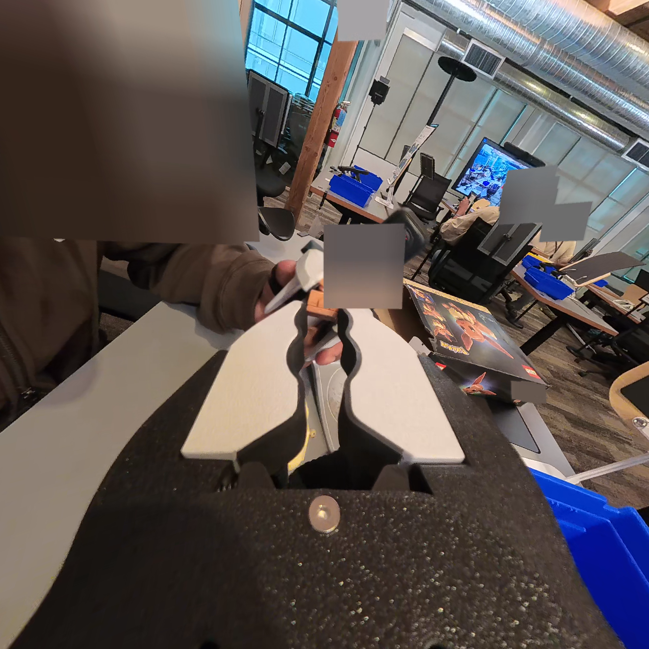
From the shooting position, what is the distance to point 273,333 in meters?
0.10

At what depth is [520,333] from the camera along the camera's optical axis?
3292mm

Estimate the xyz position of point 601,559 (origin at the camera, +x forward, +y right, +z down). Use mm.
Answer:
(274, 278, 237)

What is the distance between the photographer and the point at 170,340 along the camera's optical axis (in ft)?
1.21

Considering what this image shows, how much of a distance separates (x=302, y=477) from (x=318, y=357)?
142 millimetres

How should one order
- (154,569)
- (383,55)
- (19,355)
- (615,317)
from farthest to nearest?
(383,55) > (615,317) > (19,355) > (154,569)

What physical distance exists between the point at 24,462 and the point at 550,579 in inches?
13.53

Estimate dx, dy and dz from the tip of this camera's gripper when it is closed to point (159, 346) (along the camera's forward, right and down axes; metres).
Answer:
(0.210, -0.215, 0.037)

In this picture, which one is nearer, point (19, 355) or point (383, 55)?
point (19, 355)

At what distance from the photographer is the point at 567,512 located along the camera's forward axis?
0.28m

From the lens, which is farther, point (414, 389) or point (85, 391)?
point (85, 391)

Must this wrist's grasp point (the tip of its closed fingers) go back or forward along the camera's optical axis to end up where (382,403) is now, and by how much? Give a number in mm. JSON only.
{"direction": "back", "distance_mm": 68}

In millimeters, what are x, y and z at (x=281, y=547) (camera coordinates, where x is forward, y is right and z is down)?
(45, -7, 37)

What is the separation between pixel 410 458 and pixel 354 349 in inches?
1.63

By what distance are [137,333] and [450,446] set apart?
40.0 centimetres

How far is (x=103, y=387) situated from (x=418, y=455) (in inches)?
13.62

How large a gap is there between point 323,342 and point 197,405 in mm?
126

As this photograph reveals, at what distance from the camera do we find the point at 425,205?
4.40m

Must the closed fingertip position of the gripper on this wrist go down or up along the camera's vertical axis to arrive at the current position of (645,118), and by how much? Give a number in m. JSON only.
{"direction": "up", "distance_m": 2.924}

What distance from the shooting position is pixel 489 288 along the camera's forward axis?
2148 millimetres

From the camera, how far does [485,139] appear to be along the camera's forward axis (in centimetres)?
488.9

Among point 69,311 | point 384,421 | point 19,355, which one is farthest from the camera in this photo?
point 69,311

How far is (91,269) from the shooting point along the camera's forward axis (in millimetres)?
298

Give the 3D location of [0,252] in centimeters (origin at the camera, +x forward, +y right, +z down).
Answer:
(20.8, -24.7, -5.5)

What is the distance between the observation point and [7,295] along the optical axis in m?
0.22

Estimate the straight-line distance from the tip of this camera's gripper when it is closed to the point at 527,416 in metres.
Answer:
0.62

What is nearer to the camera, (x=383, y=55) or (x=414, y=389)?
(x=414, y=389)
